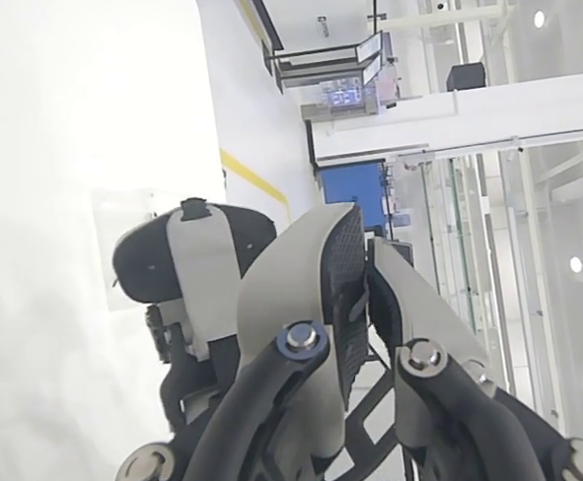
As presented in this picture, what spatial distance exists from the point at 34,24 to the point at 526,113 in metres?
3.839

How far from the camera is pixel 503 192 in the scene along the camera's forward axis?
502.7 cm

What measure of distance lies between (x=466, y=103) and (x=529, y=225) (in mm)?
1949

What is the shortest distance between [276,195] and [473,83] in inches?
93.09

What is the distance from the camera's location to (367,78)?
352.5 cm

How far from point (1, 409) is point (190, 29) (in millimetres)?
505

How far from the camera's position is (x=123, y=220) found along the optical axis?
1.332ft

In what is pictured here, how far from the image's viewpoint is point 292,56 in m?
3.348

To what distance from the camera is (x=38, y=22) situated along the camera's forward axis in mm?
337

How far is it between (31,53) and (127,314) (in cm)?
20.0

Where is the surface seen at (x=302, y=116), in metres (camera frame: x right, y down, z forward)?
(0.118, -1.147, 4.159)

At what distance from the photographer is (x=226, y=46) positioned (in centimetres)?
238.6

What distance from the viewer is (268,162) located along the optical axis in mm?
2963

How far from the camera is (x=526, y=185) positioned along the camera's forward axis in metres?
4.717

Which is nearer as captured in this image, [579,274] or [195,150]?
[195,150]

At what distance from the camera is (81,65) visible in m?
0.378

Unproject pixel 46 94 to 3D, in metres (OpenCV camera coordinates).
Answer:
(-0.166, -0.101, 0.338)

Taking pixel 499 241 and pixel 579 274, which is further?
pixel 499 241

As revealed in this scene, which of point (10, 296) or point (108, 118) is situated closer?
point (10, 296)

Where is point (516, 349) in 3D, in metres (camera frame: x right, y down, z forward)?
(2.740, 1.335, 5.063)

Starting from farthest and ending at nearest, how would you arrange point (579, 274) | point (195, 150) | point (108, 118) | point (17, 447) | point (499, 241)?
point (499, 241) → point (579, 274) → point (195, 150) → point (108, 118) → point (17, 447)

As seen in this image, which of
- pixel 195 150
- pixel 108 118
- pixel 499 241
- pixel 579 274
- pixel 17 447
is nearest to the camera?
pixel 17 447

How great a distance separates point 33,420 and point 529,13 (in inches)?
215.30
